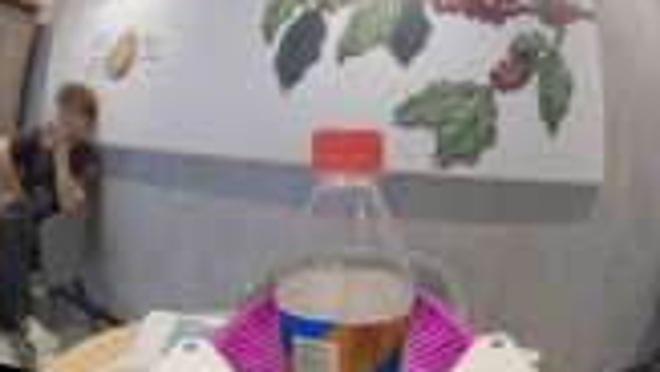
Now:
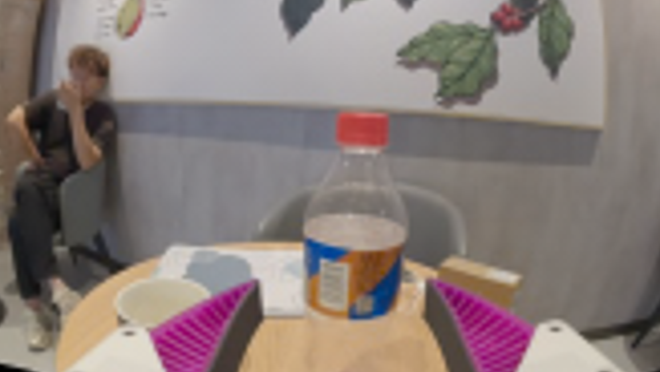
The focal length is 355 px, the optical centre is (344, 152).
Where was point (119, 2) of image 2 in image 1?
[111, 41]
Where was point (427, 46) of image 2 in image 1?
[423, 106]
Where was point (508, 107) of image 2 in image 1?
[506, 167]
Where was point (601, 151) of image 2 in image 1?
[599, 206]
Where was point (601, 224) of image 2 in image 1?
[599, 279]
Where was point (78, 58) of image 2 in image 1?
[67, 95]
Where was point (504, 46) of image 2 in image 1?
[503, 104]
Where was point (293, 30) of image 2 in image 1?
[287, 84]
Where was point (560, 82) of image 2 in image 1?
[559, 139]
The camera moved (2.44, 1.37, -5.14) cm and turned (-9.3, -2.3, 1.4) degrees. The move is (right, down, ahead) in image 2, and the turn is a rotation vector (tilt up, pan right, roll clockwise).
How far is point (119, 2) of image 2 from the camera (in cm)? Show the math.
Match in image 1: (111, 41)
Lens distortion: too large to triangulate
Depth ≈ 148.8 cm
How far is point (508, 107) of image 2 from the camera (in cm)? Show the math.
Match in image 1: (506, 167)
Lens distortion: too large to triangulate
Depth ≈ 117.9 cm
